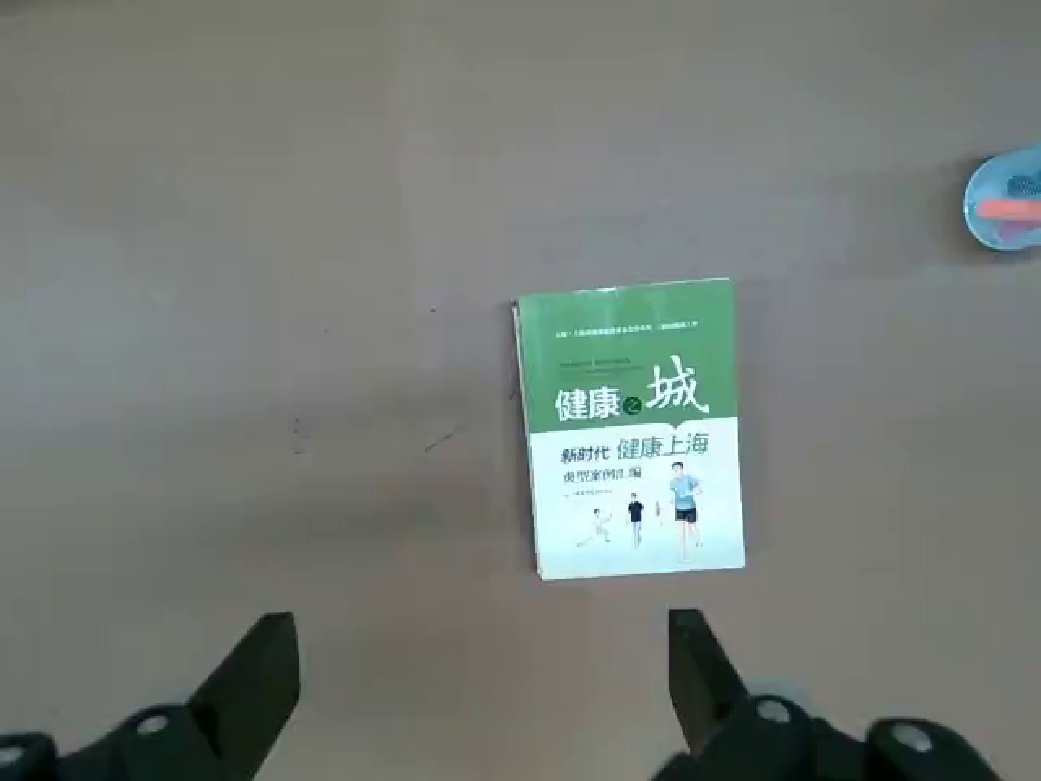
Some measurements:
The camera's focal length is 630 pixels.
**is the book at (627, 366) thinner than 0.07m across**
No.

